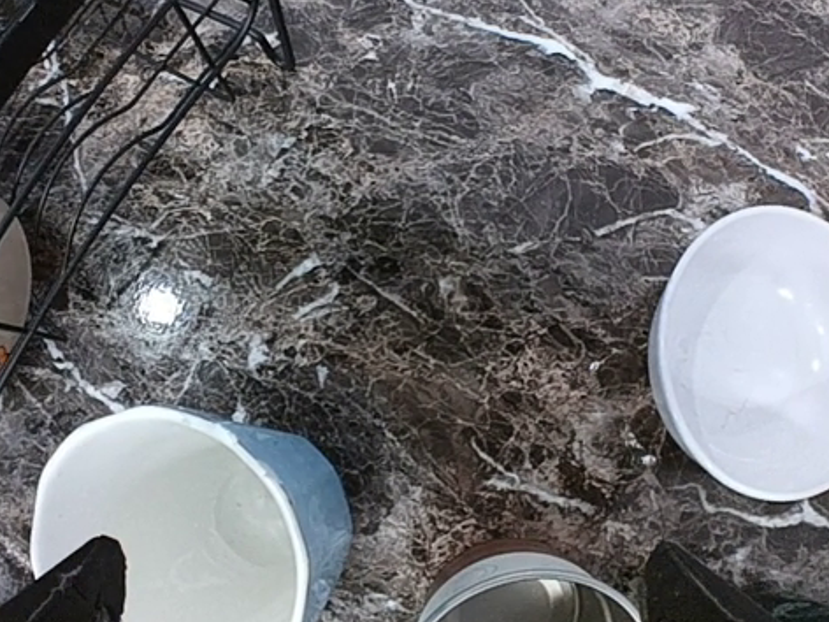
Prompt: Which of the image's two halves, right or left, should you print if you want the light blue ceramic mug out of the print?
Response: Right

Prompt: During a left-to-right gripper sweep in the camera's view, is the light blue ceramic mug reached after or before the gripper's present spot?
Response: Before

